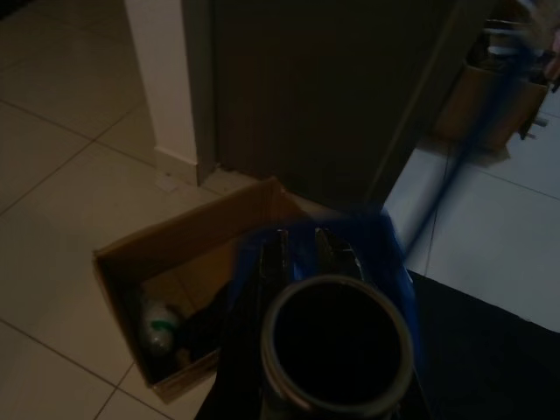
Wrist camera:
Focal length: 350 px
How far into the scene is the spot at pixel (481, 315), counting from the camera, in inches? Somewhere near 35.1 inches.
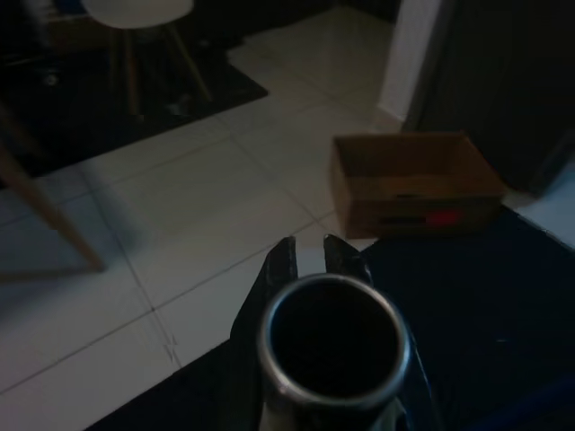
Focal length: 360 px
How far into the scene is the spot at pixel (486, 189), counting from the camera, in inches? Somewhere near 42.5 inches.
